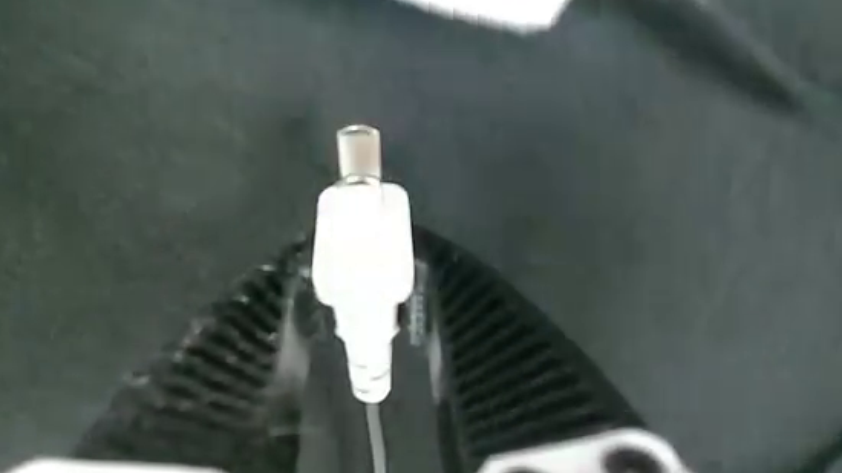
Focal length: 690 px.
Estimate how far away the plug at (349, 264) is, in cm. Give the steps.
Physical span ≈ 1.7 cm
Edge pixels: (311, 264), (414, 264)
Span in pixels = 414 - 311 = 103 px
Depth = focal length * physical span / span in pixels = 690 * 1.7 / 103 = 11.4 cm
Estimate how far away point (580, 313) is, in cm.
15.0
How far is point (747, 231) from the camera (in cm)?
13.9
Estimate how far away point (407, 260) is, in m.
0.116
